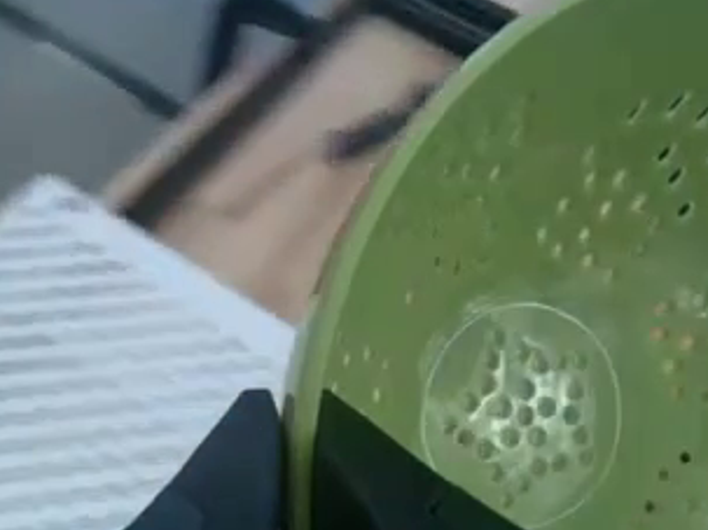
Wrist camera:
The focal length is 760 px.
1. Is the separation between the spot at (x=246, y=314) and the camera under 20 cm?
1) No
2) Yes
1
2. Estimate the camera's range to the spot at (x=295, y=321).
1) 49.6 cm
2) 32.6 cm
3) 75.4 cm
1
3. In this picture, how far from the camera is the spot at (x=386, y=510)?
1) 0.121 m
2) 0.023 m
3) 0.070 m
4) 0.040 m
3
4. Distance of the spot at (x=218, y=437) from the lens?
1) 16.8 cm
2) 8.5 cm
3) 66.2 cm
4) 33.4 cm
2
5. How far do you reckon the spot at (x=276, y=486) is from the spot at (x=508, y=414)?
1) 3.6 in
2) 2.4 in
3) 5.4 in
1
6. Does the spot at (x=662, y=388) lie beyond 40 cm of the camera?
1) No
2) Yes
1
